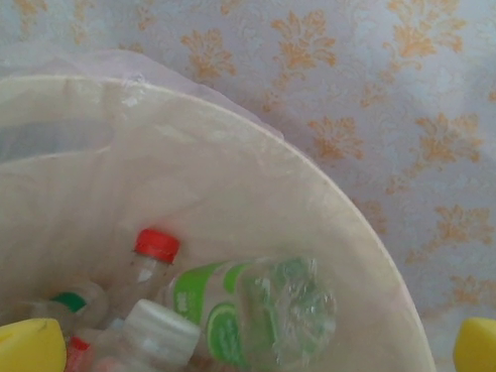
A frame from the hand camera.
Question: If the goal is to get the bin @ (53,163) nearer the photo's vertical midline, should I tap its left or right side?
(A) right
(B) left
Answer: (B)

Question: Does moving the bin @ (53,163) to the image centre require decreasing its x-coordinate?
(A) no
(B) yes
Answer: (A)

